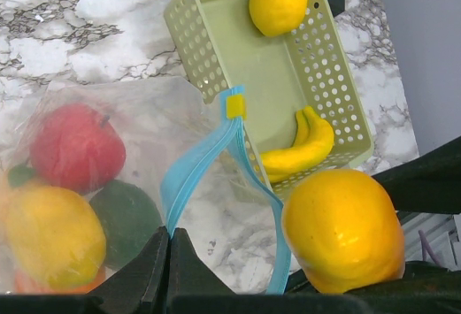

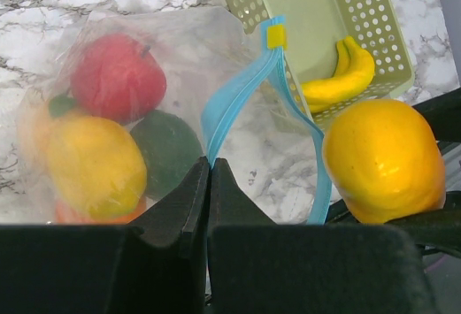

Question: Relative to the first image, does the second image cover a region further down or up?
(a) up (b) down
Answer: (b)

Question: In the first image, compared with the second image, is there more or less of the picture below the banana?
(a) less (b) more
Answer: (a)

